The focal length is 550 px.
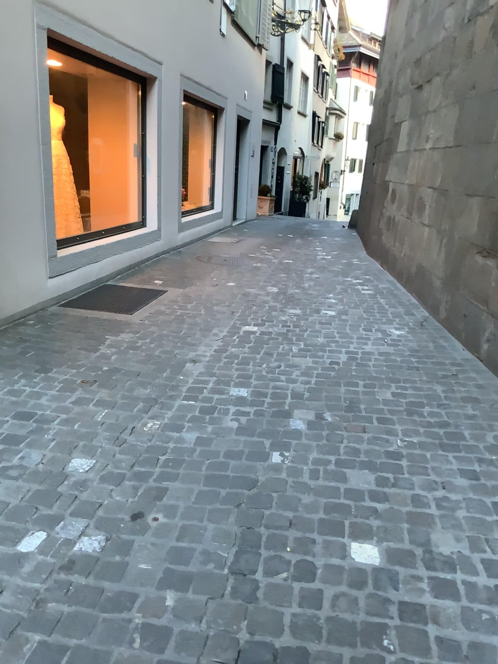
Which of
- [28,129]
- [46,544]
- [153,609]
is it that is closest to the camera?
[153,609]

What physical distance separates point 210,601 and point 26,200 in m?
3.22

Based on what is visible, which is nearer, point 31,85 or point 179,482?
point 179,482

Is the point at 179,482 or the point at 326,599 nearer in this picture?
the point at 326,599

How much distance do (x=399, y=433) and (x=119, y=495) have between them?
1.30 meters

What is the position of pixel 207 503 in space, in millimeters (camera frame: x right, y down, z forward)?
(-151, 666, 2057)

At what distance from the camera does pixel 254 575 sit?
1.69 metres

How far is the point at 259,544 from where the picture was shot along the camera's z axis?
183 centimetres

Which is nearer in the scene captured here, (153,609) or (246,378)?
(153,609)

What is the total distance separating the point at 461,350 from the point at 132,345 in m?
2.22

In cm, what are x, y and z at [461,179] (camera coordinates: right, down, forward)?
(166, -113, 428)

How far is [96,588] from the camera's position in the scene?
5.38 feet

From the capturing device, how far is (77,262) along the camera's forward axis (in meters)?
4.82

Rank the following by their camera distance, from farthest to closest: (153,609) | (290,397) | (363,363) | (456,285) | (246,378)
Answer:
(456,285) → (363,363) → (246,378) → (290,397) → (153,609)

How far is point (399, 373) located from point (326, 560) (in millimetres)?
1738

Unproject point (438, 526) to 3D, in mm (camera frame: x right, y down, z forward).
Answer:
(667, 707, 1931)

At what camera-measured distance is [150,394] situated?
2969mm

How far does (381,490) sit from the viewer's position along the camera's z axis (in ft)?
7.01

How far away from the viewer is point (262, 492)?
212 cm

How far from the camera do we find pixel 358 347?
3.75 metres

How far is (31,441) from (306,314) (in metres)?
2.64

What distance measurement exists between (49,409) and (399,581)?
181 cm

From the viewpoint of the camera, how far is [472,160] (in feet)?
13.5
